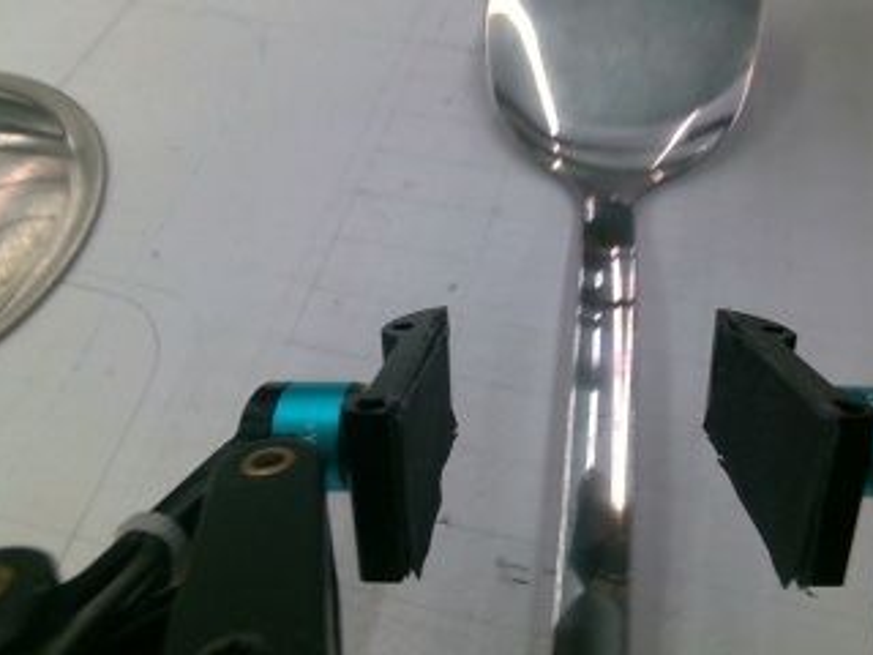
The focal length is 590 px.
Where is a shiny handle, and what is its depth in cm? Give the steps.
Position in the image: (598, 446)
Opposite edges: (568, 424), (630, 428)
Size in the image = sqrt((630 - 568)^2 + (428 - 424)^2) = 62 px
Actual size ≈ 1.7 cm
Depth = focal length * actual size / size in the image = 590 * 1.7 / 62 = 16.2 cm
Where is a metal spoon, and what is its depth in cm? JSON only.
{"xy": [617, 75], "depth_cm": 20.6}
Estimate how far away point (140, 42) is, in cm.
24.2
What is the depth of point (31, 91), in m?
0.215
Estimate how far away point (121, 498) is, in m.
0.149
